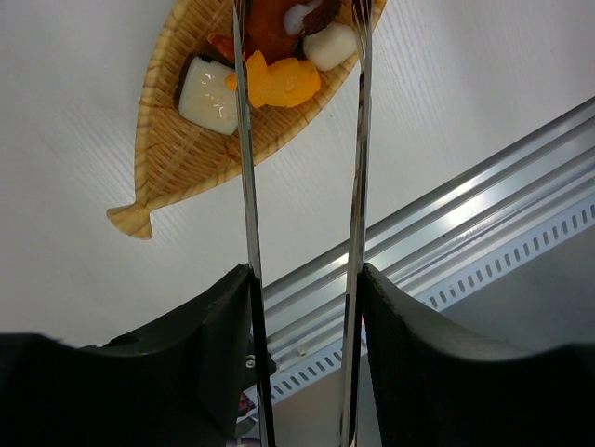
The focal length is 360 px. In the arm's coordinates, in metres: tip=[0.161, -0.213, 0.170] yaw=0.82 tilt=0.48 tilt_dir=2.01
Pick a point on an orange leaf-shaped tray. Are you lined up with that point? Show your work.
Orange leaf-shaped tray: pixel (182, 158)
Going straight down, the gripper lands at: (269, 167)
Gap right in the picture ≈ -0.063 m
Gap up in the picture ≈ 0.016 m
Picture right, in the arm's axes = (cos(yaw), sin(yaw)) = (cos(0.82), sin(0.82)) = (0.682, 0.731)
Picture up, in the arm's axes = (-sin(yaw), cos(yaw)) = (-0.731, 0.682)
Move = gap right · picture right + gap up · picture up = -0.063 · (0.682, 0.731) + 0.016 · (-0.731, 0.682) = (-0.055, -0.035) m
Target = tip + move = (0.161, -0.213) + (-0.055, -0.035) = (0.106, -0.248) m
Length of the move = √((-0.055)² + (-0.035)²) = 0.065 m
Lined up (within 0.02 m)? 0.065 ≥ 0.02, so no
